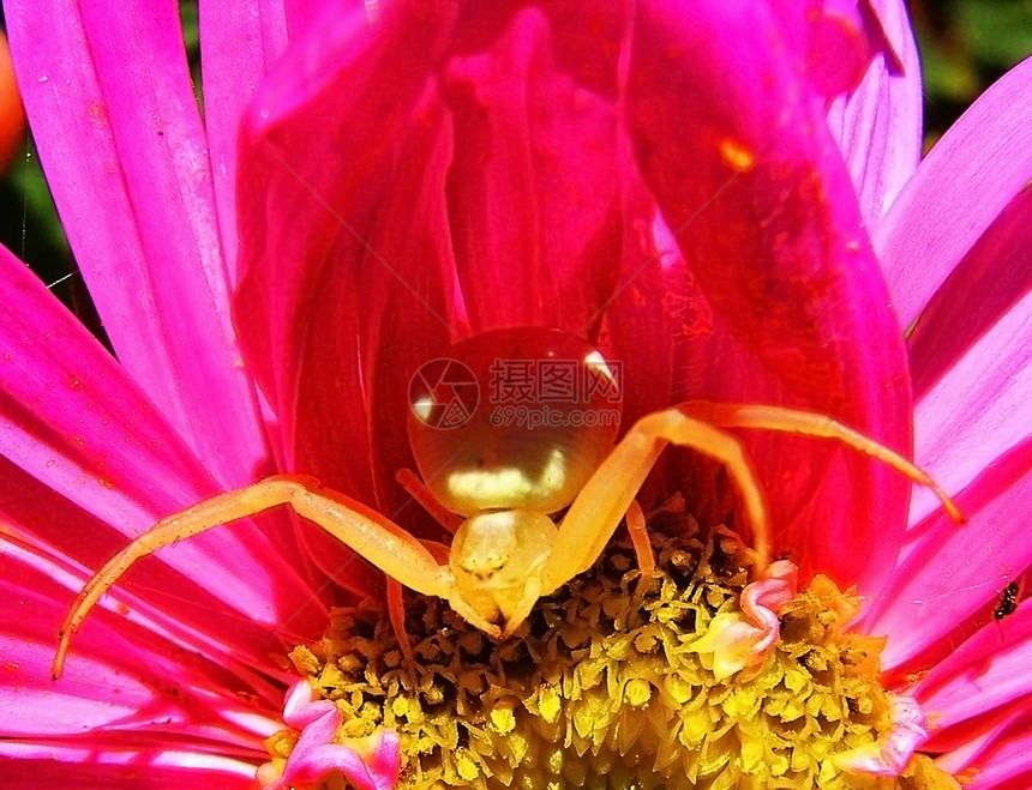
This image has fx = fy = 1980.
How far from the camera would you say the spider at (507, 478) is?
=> Approximately 0.050 meters
